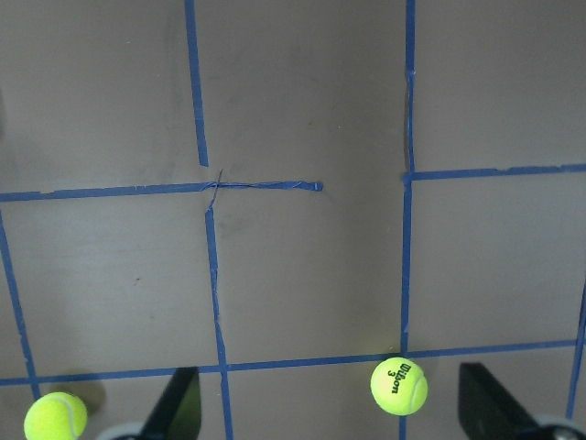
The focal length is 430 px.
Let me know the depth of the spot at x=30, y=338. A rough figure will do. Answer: About 0.53 metres.
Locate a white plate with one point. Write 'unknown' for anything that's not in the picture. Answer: unknown
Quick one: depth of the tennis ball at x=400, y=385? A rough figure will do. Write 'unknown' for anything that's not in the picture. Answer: It's 0.51 metres away.
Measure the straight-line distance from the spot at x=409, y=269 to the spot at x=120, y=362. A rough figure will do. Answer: ~0.39 metres
